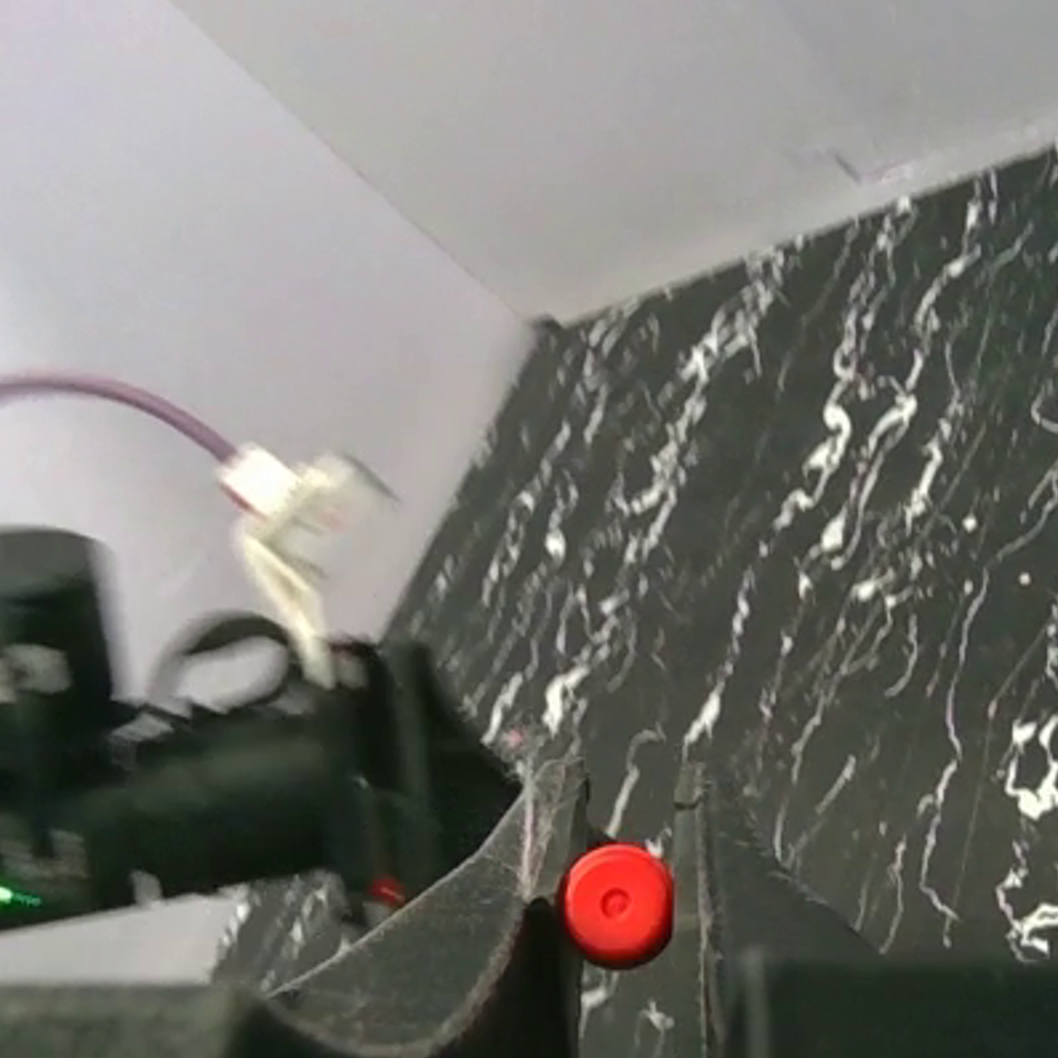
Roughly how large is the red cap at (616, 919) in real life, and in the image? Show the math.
True size ≈ 1.0 cm
Endpoints: (616, 846), (616, 968)
Size in the image = 968 - 846 = 122 px
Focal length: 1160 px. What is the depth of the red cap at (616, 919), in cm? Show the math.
Depth = focal length · true size / size in the image = 1160 · 1.0 / 122 = 9.5 cm
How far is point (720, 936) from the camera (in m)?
0.086
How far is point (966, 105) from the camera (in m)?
0.656
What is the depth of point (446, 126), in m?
0.836
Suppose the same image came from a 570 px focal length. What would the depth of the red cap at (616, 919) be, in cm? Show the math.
Depth = focal length · true size / size in the image = 570 · 1.0 / 122 = 4.7 cm
